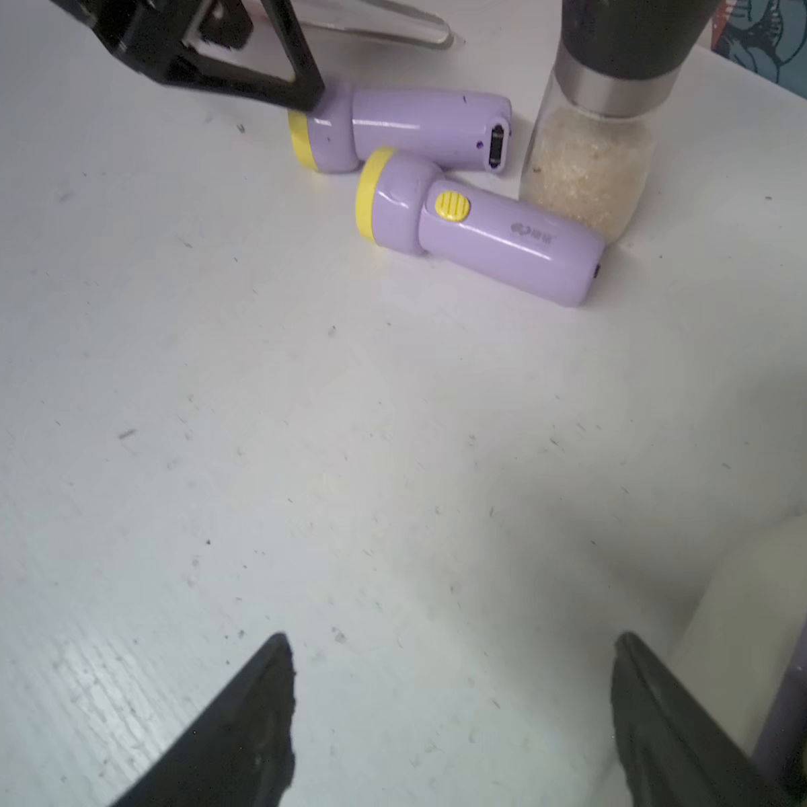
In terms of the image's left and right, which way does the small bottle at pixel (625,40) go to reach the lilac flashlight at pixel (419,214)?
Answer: left
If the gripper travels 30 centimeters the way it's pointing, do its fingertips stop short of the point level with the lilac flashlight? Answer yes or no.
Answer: No.
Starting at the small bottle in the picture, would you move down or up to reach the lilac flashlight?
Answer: down
